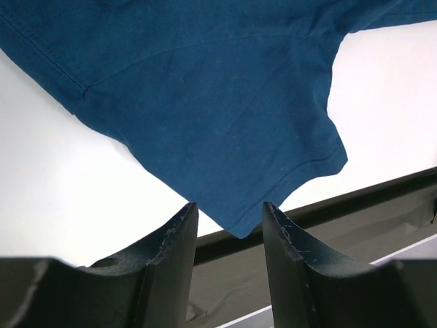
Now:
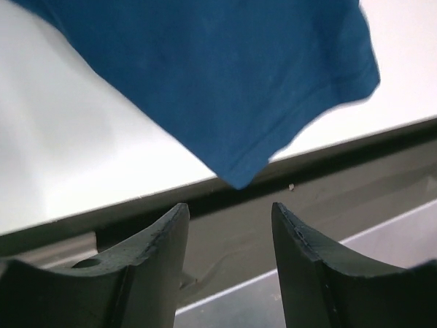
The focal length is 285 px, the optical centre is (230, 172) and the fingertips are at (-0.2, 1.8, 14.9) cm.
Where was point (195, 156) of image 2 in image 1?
[208, 216]
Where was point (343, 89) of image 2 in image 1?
[319, 167]
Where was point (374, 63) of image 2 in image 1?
[341, 148]
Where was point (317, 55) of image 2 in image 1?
[298, 145]
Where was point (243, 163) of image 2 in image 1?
[244, 219]
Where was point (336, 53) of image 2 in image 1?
[312, 144]
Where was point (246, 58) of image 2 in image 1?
[246, 150]
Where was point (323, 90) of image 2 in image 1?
[304, 166]
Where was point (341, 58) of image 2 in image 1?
[315, 146]
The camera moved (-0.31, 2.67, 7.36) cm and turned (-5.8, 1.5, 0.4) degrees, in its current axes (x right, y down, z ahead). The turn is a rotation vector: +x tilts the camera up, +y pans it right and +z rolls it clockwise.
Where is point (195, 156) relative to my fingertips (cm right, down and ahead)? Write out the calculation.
Same point in image 1: (208, 216)
Lens distortion: small
Corrected for the turn = (208, 216) rotated by (5.8, -1.5, -0.4) degrees = (201, 187)
Parallax in y = 187 − 156 = 31 px
Pixels from centre = 187 − 172 = 15 px
Depth = (focal length × move down − pixels from centre × move ahead) / parallax = (285 × 2.67 − 15 × 7.36) / 31 = (760.95 − 110.4) / 31 = 650.55 / 31 = 21.0 cm
Right of the camera = (x − centre x) × depth / focal length = (195 − 230) × 21.0 / 285 = -2.6 cm
Down from the camera = (y − centre y) × depth / focal length = (156 − 172) × 21.0 / 285 = -1.2 cm
From the fingertips = (right, down, depth) − fingertips = (-2.6, -1.2, 21.0) − (-0.2, 1.8, 14.9) = (-2.4, -3.0, 6.1) cm
Is that point where the fingertips would close? no
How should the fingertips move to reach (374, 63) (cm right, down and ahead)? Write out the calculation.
Same point in image 1: (341, 148)
Lens distortion: small
Corrected for the turn = (341, 148) rotated by (5.8, -1.5, -0.4) degrees = (334, 118)
Parallax in y = 118 − 63 = 55 px
Pixels from centre = 118 − 172 = -54 px
Depth = (focal length × move down − pixels from centre × move ahead) / parallax = (285 × 2.67 − (-54) × 7.36) / 55 = (760.95 − (-397.44)) / 55 = 1158.39 / 55 = 21.1 cm
Right of the camera ≈ 10.8 cm
Down from the camera ≈ -8.2 cm
From the fingertips = (right, down, depth) − fingertips = (10.8, -8.2, 21.1) − (-0.2, 1.8, 14.9) = (11.0, -10.0, 6.2) cm
Is that point where the fingertips would close? no
